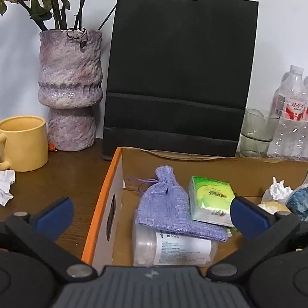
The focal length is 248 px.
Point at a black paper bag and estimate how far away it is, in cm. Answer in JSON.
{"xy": [180, 72], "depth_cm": 41.4}
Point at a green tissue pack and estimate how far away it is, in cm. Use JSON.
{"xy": [211, 201], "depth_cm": 24.4}
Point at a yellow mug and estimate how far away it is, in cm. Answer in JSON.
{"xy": [22, 145], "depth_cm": 36.9}
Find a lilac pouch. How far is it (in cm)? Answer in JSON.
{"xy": [170, 208], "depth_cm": 25.3}
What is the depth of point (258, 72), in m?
0.51
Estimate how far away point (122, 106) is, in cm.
43.4
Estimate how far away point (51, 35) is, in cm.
38.6
